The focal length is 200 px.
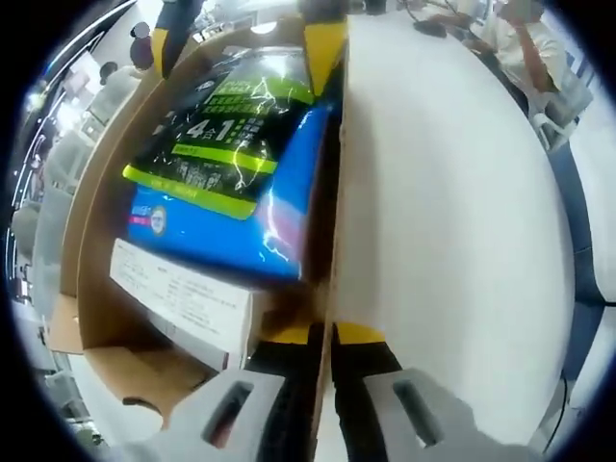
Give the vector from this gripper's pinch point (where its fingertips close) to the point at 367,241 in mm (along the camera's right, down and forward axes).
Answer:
(35, -45, 5)

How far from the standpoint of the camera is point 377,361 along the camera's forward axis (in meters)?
0.065

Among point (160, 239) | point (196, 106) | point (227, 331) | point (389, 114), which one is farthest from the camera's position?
point (389, 114)

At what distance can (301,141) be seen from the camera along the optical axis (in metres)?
0.092

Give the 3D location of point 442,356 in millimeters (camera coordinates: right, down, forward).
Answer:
(87, 86, 102)

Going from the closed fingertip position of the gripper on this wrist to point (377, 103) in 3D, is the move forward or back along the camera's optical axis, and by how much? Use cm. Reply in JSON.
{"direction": "forward", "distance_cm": 3.6}

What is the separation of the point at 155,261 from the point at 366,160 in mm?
153

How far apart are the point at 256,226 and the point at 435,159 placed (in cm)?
14.7

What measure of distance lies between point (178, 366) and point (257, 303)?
9.3 cm

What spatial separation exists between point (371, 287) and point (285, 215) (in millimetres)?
73

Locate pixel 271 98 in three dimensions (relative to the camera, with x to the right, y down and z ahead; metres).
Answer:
(-0.028, -0.082, 0.102)

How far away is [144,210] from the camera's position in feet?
0.306

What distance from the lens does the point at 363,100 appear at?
163 millimetres

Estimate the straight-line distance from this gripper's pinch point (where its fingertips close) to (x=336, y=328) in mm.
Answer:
33

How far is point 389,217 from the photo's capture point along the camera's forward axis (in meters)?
0.132

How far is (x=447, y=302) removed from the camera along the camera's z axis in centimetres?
11.2

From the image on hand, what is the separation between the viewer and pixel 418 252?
0.123m

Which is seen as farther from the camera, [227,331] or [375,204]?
[375,204]

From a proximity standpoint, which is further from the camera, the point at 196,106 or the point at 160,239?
the point at 196,106

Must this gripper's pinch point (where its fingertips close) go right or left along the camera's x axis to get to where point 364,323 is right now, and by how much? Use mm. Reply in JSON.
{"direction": "right", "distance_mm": 32}

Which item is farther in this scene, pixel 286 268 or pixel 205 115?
pixel 205 115

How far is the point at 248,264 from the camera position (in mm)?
83

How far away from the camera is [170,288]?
0.239 ft

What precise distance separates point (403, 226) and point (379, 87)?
0.155 m

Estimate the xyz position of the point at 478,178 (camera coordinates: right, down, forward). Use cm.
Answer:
(14.0, -4.7, 13.0)

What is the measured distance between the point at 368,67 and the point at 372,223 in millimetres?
202

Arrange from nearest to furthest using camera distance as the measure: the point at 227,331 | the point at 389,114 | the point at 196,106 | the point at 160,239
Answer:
the point at 227,331
the point at 160,239
the point at 196,106
the point at 389,114
